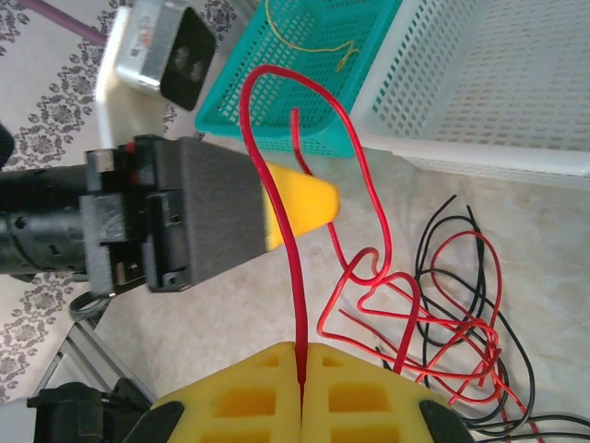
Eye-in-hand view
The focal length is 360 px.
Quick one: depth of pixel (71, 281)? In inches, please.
26.0 in
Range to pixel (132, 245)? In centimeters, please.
15.2 cm
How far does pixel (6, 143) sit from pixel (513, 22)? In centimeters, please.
50.9 cm
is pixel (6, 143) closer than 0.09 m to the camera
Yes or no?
no
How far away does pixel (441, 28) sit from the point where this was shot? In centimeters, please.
42.2 cm
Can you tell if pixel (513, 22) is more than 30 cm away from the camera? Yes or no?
yes
